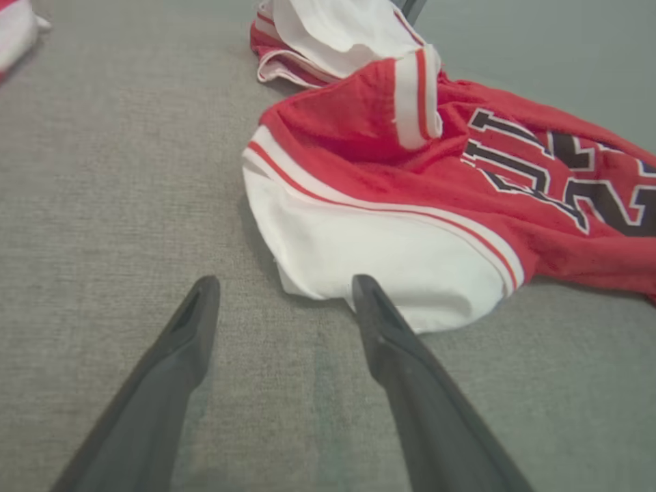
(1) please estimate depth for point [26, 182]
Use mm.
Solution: about 123 millimetres
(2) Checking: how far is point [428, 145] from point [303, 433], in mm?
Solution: about 145 millimetres
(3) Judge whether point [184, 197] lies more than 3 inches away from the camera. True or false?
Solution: true
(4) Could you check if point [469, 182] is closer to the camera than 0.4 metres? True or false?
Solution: true
